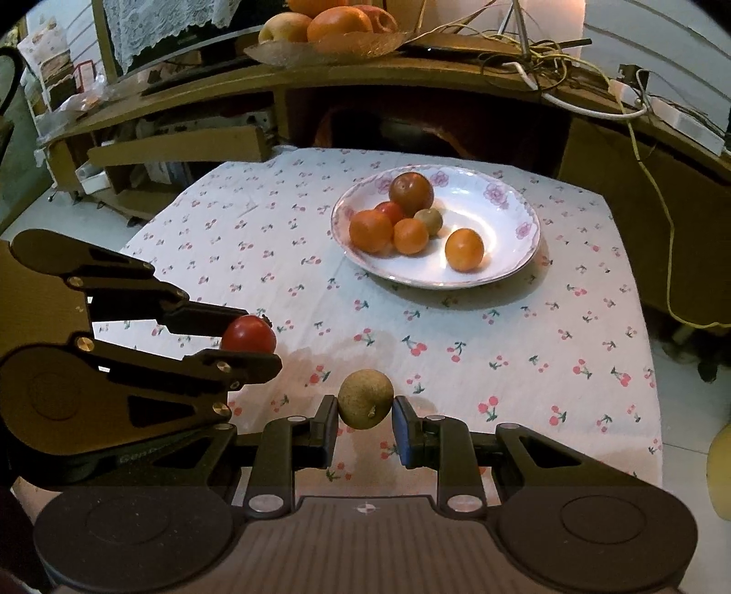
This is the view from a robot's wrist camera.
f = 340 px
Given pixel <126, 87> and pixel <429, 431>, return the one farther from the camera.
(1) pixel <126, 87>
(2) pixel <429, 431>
(1) pixel <126, 87>
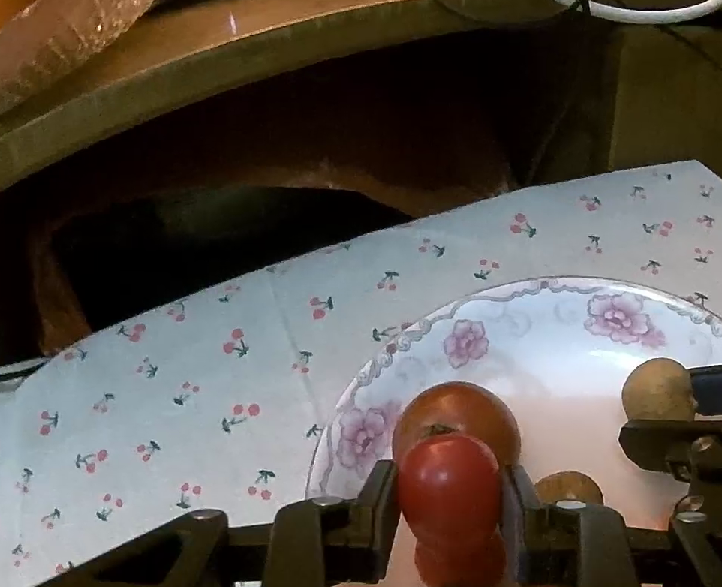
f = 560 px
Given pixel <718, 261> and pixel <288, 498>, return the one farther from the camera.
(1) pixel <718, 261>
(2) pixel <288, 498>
(1) pixel <718, 261>
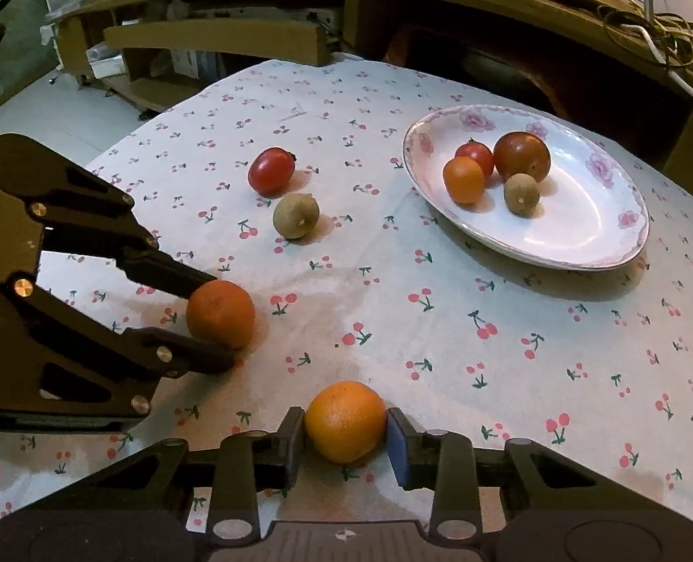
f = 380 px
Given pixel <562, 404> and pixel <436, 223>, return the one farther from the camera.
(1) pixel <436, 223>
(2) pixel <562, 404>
(1) pixel <436, 223>
